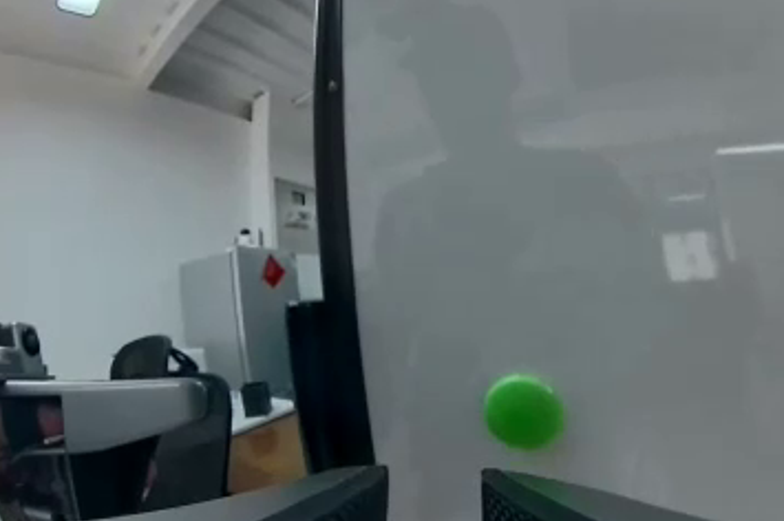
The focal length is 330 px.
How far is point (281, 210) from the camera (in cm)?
264.2
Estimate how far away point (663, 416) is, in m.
0.108
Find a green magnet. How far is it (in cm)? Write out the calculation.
Pixel: (526, 411)
Edge pixels: (484, 412), (564, 412)
Apparent size = 564 - 484 = 80 px
Physical size: about 3.1 cm
Distance = focal length * physical size / apparent size = 330 * 3.1 / 80 = 12.8 cm
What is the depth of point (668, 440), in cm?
10.7
